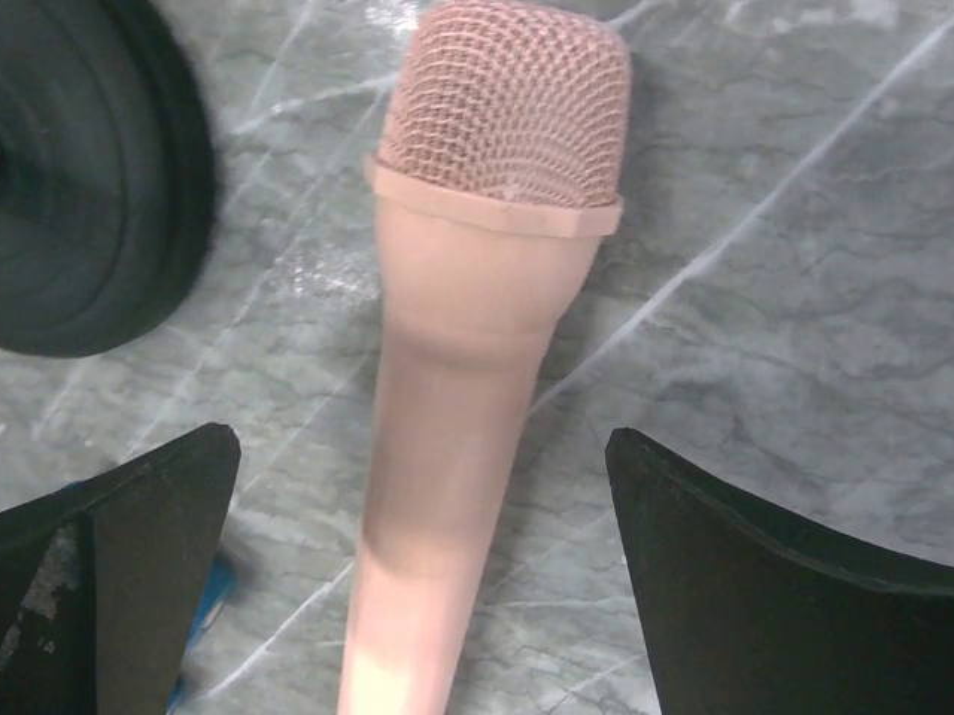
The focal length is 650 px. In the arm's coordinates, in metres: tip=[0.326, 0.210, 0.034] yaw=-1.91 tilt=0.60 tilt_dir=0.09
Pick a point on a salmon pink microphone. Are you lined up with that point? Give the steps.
Salmon pink microphone: at (494, 164)
Going straight down, the gripper lands at: (417, 435)
Error right in the picture ~ 0.021 m
Error up in the picture ~ 0.061 m
Picture right, in the arm's axes = (cos(yaw), sin(yaw)) = (cos(-1.91), sin(-1.91)) = (-0.333, -0.943)
Picture up, in the arm's axes = (-sin(yaw), cos(yaw)) = (0.943, -0.333)
Move = error right * picture right + error up * picture up = 0.021 * (-0.333, -0.943) + 0.061 * (0.943, -0.333) = (0.051, -0.040) m
Goal = tip + move = (0.326, 0.210) + (0.051, -0.040) = (0.377, 0.170) m
Length of the move = sqrt(0.051**2 + (-0.040)**2) = 0.065 m
Lined up (within 0.02 m)? 0.065 >= 0.02, so no
